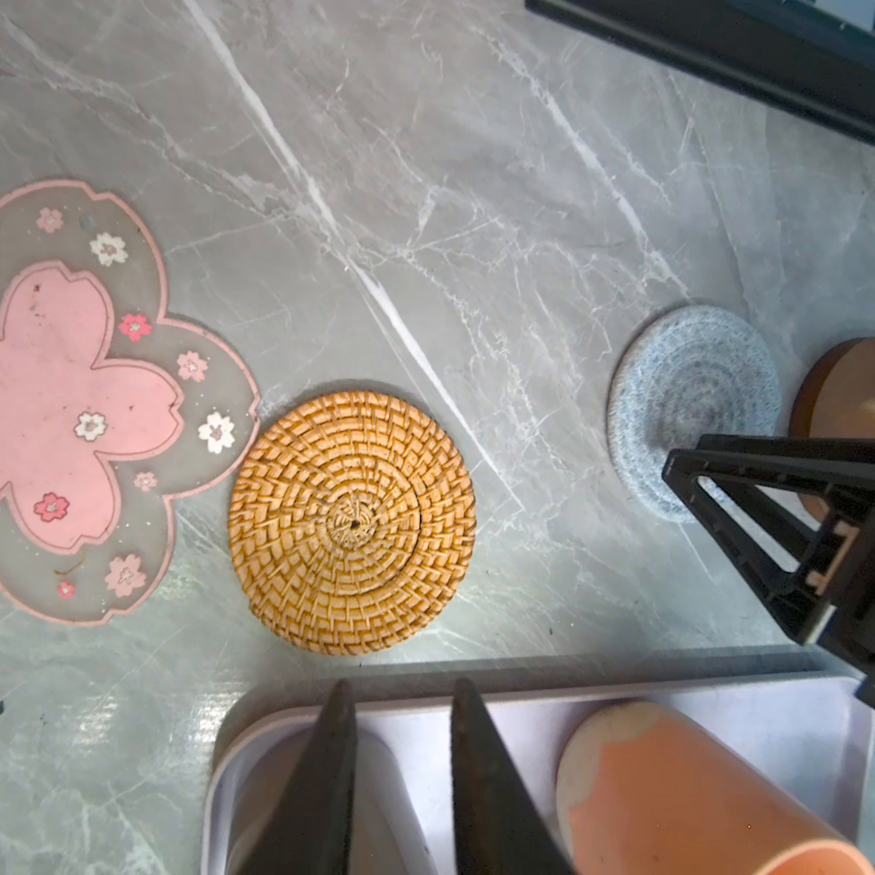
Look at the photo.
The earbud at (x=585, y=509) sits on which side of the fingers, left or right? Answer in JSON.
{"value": null}

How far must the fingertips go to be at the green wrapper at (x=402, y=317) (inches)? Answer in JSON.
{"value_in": null}

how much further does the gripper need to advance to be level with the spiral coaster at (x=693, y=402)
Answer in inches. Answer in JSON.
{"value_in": 6.7}

